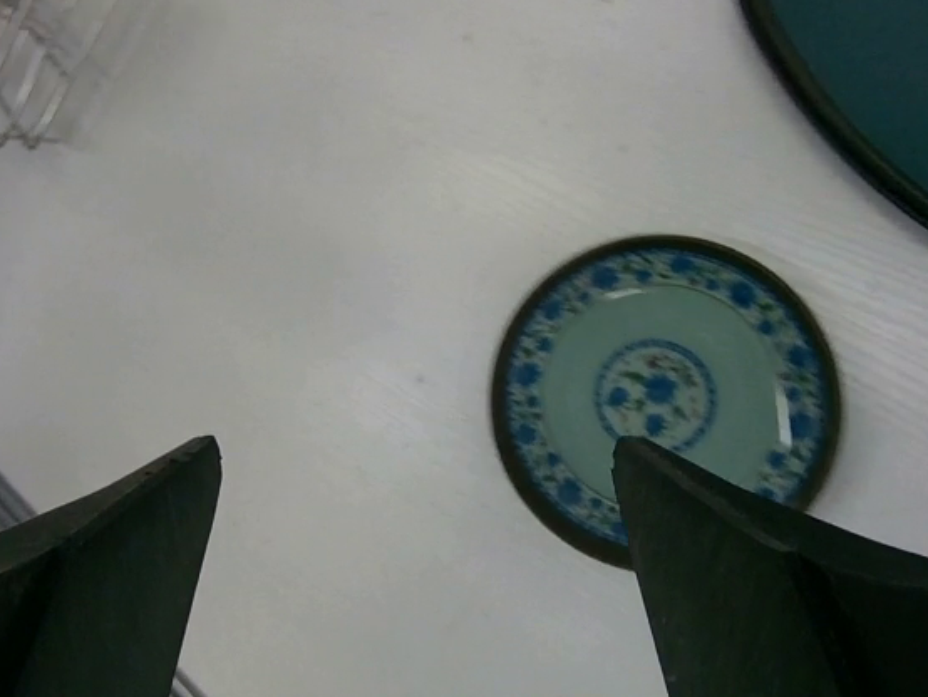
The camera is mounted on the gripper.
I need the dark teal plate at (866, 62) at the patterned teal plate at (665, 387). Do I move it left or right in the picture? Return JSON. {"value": "left"}
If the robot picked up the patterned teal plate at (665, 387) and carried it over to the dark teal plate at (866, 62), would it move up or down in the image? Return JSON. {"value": "up"}
